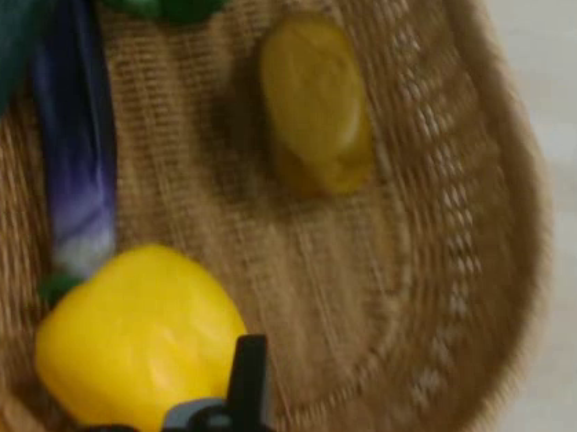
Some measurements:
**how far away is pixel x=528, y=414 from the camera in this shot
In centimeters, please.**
37.7

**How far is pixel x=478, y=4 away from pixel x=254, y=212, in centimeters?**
13.7

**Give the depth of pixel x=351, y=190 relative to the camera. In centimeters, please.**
36.8

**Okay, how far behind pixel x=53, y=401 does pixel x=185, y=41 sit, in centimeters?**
5.6

